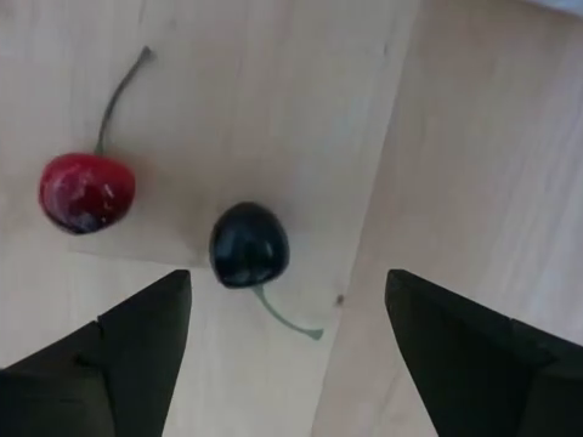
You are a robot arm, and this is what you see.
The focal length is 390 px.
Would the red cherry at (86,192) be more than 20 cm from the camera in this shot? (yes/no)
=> No.
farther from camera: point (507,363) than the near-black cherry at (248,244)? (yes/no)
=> No.
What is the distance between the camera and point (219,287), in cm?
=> About 13.2 cm.
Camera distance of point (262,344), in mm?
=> Looks like 141 mm.
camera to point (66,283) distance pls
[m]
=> It's 0.125 m away.
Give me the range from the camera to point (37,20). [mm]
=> About 102 mm.
